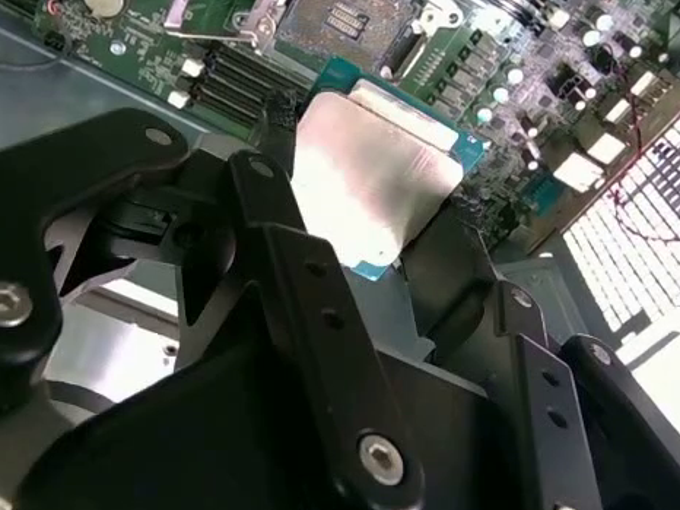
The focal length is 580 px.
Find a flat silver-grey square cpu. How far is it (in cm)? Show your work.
Pixel: (378, 160)
Opposite edges: (300, 119), (428, 220)
Apparent size = sqrt((428 - 300)^2 + (220 - 119)^2) = 163 px
True size ≈ 4.3 cm
Distance = focal length * true size / apparent size = 580 * 4.3 / 163 = 15.3 cm
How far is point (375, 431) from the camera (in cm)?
6.3
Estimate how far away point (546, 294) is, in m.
0.300
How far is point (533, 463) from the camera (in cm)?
7.2
